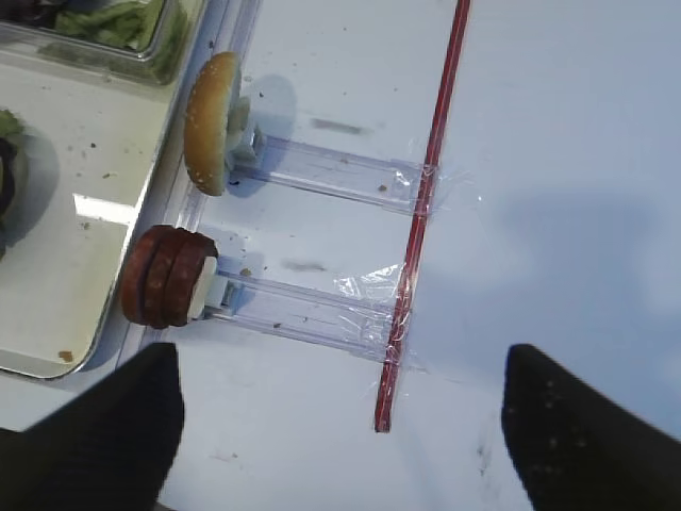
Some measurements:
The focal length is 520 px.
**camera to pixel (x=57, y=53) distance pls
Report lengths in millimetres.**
Approximately 395mm.

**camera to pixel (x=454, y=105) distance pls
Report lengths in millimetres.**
Approximately 404mm.

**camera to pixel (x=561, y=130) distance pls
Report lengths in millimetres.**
Approximately 400mm.

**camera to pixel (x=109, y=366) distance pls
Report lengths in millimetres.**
Approximately 361mm.

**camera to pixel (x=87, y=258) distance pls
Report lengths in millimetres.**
Approximately 373mm.

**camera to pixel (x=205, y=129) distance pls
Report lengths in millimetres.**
Approximately 301mm.

